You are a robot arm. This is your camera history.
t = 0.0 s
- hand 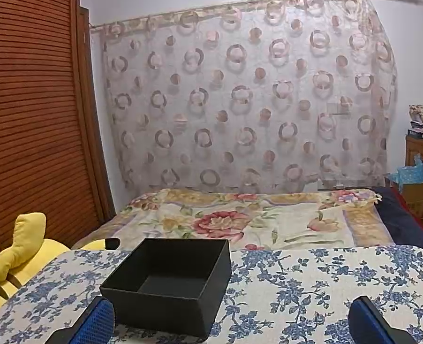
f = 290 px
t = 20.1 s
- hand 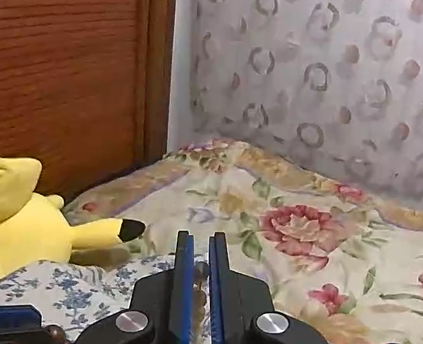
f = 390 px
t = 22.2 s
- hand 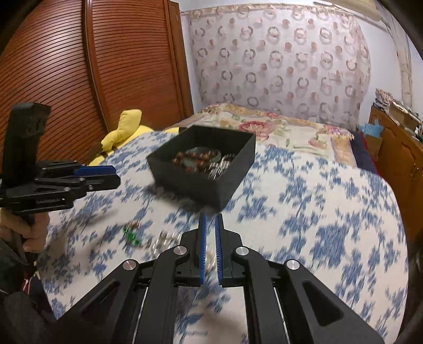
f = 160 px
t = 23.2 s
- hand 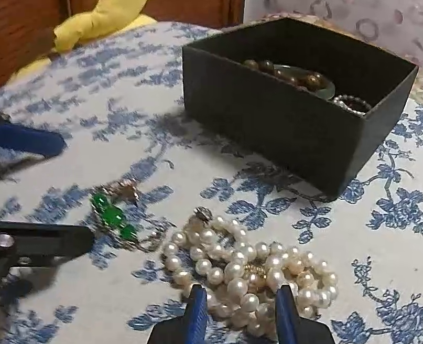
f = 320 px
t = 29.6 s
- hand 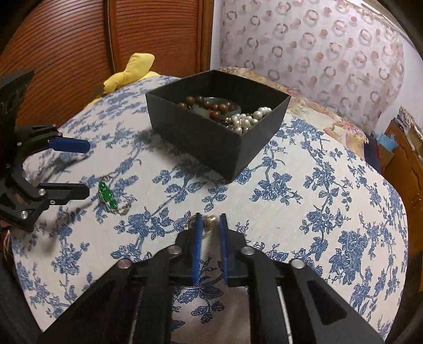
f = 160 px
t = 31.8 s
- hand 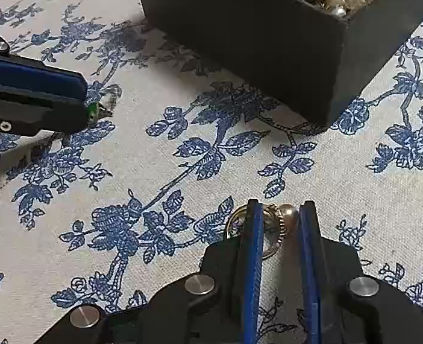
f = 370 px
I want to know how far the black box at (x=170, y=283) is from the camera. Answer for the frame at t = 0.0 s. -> 0.39 m.
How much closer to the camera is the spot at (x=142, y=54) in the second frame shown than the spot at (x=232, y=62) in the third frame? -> 0.36 m.
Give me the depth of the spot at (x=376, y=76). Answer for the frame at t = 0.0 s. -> 1.84 m.
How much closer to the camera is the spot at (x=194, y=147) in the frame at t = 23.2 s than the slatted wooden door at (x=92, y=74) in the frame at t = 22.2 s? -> 0.35 m.
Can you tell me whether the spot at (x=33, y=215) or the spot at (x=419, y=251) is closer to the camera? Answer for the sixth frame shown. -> The spot at (x=419, y=251).
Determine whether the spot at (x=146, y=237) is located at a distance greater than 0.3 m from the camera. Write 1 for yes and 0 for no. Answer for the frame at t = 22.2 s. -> 0
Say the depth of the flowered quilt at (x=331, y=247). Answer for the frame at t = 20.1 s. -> 1.07 m.
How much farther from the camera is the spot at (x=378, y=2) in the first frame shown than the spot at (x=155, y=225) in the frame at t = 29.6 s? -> 1.59 m.
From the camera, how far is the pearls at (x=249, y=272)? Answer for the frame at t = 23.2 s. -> 0.14 m.
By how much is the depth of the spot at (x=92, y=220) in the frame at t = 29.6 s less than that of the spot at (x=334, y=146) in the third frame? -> 0.68 m.
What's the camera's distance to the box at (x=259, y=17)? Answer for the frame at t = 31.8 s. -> 0.13 m.
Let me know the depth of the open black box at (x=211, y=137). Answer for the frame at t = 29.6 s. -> 0.13 m.
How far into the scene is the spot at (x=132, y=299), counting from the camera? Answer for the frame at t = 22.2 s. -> 0.05 m.
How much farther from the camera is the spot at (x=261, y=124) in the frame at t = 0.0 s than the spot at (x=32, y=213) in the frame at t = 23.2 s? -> 1.98 m.
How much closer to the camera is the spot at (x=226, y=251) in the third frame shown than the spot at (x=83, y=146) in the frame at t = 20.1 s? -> 1.12 m.
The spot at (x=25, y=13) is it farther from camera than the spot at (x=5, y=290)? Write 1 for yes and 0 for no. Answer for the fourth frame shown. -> 1
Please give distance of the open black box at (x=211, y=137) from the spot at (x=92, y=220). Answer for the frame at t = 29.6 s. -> 0.14 m.
